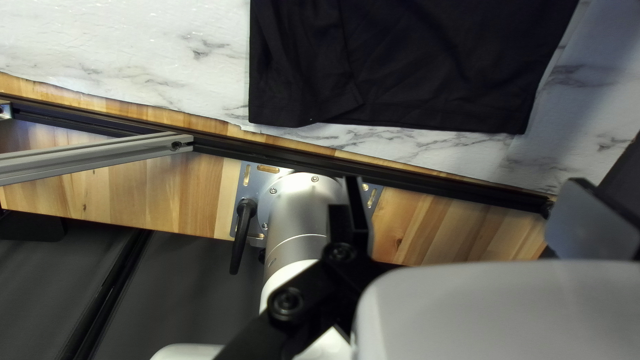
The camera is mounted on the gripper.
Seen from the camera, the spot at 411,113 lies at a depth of 41 centimetres.
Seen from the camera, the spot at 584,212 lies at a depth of 13 centimetres.
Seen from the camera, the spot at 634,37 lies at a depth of 38 centimetres.
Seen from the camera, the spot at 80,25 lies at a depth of 35 centimetres.
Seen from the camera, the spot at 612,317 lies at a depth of 7 centimetres.
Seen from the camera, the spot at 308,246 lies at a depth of 33 centimetres.
